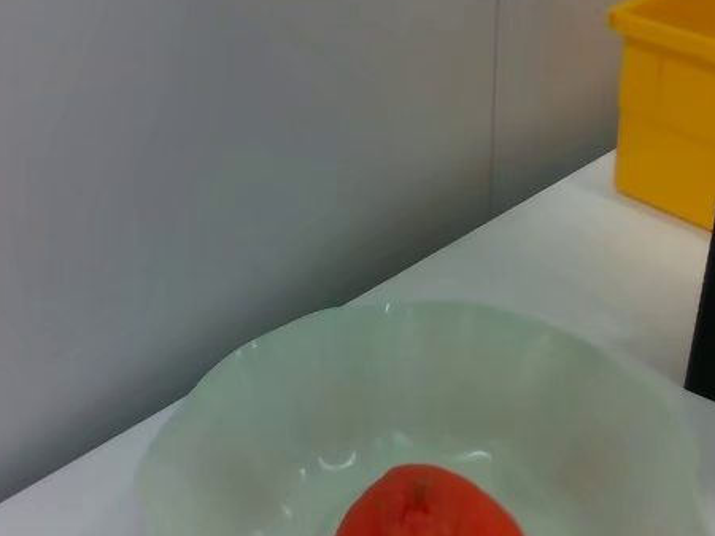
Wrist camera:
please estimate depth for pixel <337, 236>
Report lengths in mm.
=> 561 mm, roughly.
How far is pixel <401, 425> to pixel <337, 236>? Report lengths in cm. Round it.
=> 15 cm or so.
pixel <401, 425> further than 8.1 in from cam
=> Yep.
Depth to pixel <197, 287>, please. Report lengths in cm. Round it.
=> Depth: 51 cm.
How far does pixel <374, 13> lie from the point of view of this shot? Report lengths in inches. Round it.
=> Depth: 20 in.
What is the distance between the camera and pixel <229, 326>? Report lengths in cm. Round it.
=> Around 53 cm.
